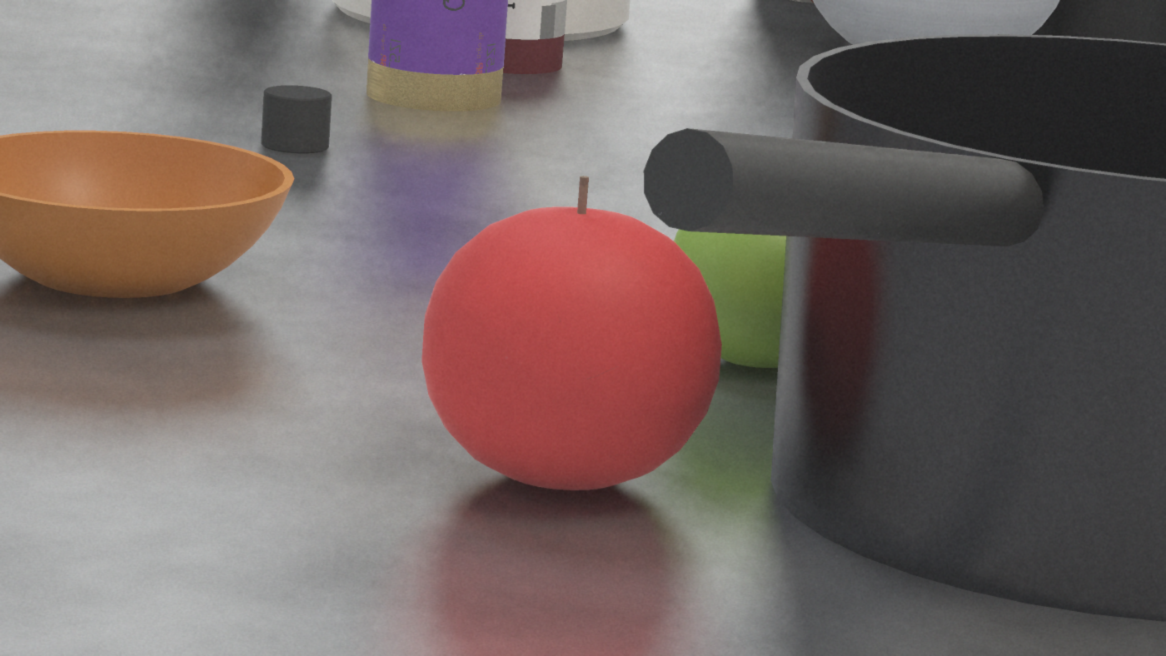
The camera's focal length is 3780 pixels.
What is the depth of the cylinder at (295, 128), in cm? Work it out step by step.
Actual size ~ 2.6 cm
Edges: (294, 153), (298, 86)
Apparent size = sqrt((298 - 294)**2 + (153 - 86)**2) = 67 px
Distance from the camera = focal length * actual size / apparent size = 3780 * 2.6 / 67 = 146.7 cm
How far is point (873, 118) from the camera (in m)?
1.096
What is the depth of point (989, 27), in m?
1.664
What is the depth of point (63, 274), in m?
1.183
